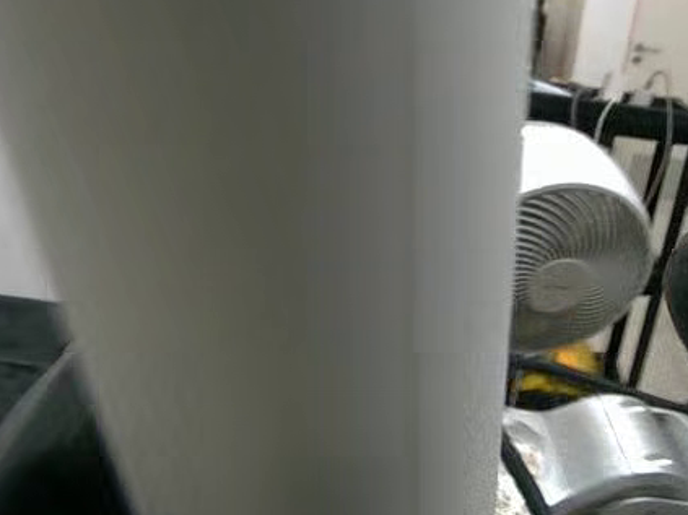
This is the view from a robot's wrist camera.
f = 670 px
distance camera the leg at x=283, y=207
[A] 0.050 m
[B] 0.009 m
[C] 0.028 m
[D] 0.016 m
[A]
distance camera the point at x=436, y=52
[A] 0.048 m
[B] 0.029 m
[A]
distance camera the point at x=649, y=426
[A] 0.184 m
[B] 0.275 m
[B]
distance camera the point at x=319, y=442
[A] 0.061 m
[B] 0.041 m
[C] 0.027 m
[A]
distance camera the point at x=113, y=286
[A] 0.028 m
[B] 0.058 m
[B]
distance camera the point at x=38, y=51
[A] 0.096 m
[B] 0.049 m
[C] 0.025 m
[B]
